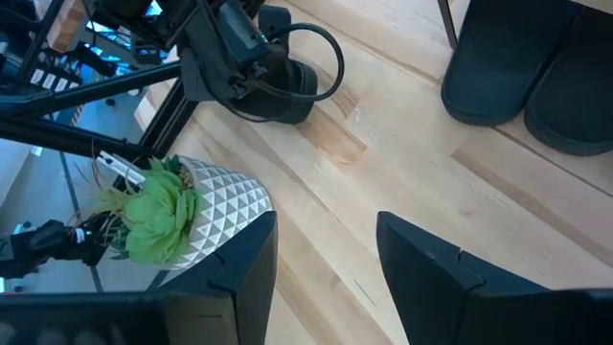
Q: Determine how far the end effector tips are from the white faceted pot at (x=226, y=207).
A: 26.1 cm.
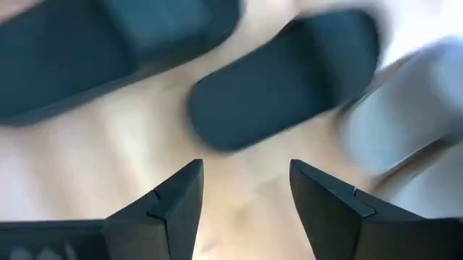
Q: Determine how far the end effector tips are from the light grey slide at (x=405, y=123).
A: 23.0 cm.
